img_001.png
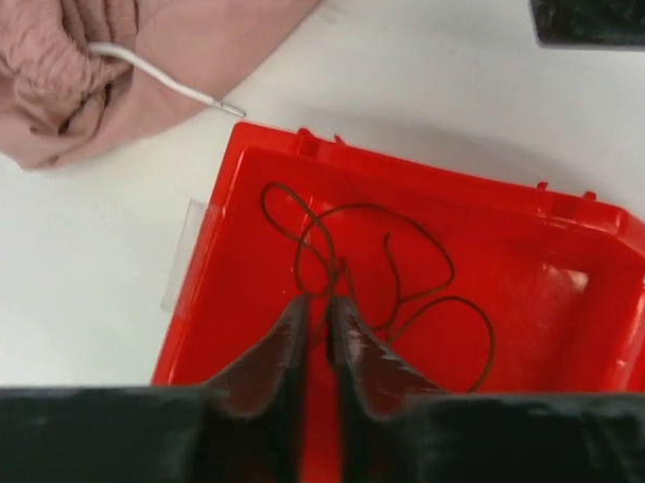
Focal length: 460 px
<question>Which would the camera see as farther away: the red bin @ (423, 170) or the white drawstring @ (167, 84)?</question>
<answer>the white drawstring</answer>
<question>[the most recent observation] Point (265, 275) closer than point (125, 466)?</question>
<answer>no</answer>
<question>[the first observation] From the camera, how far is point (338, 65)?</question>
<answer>25.3 centimetres</answer>
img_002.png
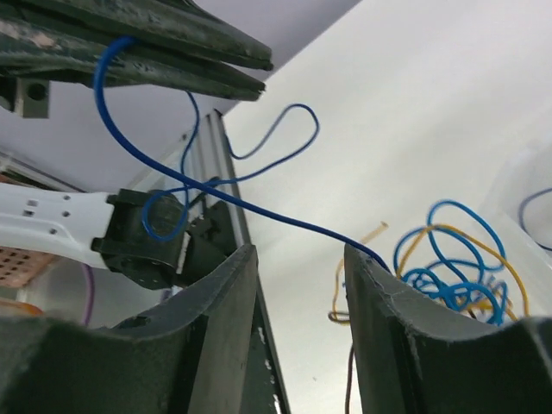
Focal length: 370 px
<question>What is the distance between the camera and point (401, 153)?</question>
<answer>37.6 centimetres</answer>
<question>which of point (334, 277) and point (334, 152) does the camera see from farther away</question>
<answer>point (334, 152)</answer>
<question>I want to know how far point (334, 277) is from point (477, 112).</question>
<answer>21.0 centimetres</answer>
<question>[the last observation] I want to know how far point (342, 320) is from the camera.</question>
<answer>33.9 centimetres</answer>
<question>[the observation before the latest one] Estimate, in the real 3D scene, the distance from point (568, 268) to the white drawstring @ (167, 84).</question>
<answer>23.0 centimetres</answer>
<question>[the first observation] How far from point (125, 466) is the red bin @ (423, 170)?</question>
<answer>14.2 centimetres</answer>
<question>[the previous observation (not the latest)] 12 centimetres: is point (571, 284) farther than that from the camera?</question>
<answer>yes</answer>
